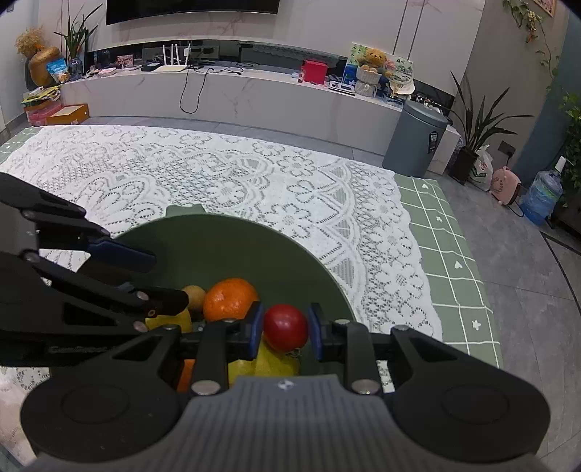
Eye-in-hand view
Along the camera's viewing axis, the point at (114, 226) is 29 cm out.
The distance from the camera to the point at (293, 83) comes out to 128 cm.
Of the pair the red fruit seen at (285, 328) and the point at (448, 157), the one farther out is the point at (448, 157).
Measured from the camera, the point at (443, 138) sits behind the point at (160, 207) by 100 cm.
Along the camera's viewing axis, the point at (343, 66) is 140 cm out.
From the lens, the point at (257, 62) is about 146 cm away.
